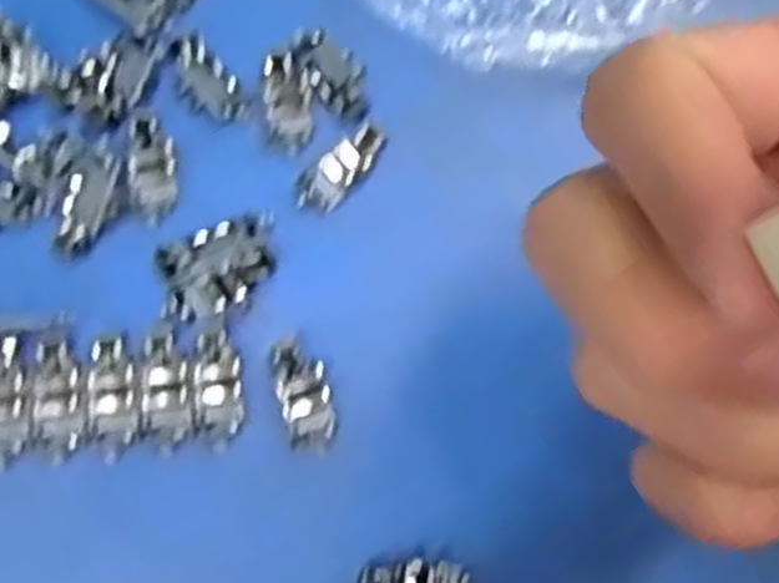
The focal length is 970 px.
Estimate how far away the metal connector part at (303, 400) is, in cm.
21.0
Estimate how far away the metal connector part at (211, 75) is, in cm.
22.6
